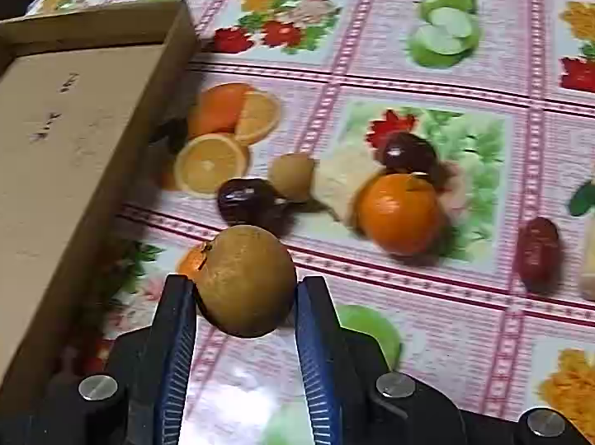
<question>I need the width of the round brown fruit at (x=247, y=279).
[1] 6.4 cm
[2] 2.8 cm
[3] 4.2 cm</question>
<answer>[2] 2.8 cm</answer>
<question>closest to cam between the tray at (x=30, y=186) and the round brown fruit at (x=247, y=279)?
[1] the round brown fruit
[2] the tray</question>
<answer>[1] the round brown fruit</answer>
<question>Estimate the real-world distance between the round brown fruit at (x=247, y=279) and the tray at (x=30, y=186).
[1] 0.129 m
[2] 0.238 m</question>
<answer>[2] 0.238 m</answer>
